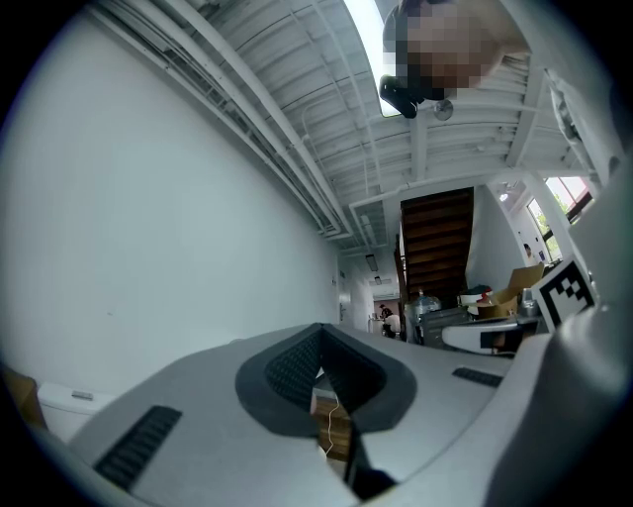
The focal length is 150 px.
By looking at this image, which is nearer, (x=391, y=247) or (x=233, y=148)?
(x=233, y=148)

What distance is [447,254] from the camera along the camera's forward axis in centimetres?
215.0

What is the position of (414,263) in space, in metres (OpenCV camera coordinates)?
(1.788, 0.203, 2.458)

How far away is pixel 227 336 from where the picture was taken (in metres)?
0.787

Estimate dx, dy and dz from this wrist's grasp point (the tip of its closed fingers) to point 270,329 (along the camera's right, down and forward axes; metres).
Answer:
(-0.395, 0.576, 1.011)

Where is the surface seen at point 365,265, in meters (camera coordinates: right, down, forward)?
(1.386, 0.378, 4.195)

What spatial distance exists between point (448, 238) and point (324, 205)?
7.126 feet

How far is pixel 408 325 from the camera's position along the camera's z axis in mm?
2120

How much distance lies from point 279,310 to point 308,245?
0.989 metres

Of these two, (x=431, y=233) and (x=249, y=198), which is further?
(x=431, y=233)

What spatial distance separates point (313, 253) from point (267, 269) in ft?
3.059

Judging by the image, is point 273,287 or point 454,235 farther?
point 454,235

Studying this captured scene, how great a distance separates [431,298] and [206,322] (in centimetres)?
276.9

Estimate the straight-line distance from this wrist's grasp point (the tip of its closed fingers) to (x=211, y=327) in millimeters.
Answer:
947

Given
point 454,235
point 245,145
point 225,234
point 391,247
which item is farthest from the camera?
point 391,247

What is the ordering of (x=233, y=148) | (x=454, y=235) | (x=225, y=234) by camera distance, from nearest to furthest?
(x=225, y=234) → (x=233, y=148) → (x=454, y=235)

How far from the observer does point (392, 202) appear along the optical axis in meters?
1.925

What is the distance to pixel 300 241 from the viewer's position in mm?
1846

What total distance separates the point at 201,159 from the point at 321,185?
117.1cm

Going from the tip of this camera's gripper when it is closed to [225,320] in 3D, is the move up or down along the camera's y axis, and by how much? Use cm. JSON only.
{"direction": "down", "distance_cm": 37.0}

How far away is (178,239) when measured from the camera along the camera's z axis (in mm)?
638

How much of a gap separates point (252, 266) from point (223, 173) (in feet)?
2.500

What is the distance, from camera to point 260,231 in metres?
1.254

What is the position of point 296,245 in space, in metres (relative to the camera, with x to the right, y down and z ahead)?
(-0.253, -0.092, 1.751)

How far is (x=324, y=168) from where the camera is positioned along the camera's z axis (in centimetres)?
171.9

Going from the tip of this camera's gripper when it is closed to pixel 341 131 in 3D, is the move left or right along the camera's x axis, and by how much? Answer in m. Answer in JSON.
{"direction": "right", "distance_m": 0.244}

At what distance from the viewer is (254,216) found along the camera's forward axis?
47.75 inches
